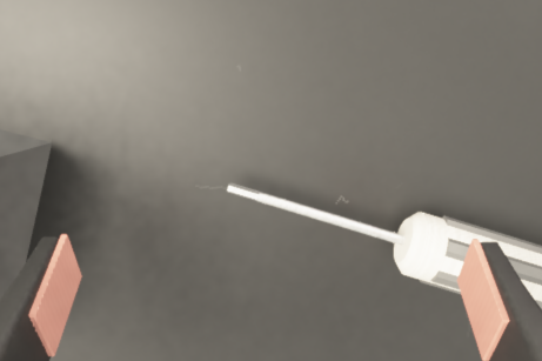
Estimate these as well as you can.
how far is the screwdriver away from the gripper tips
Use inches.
2.3 inches
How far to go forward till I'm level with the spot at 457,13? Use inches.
2.9 inches
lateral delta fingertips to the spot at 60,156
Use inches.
left: 2.7 inches
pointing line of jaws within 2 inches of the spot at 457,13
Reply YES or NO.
NO
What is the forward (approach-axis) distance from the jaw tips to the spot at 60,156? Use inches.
1.8 inches
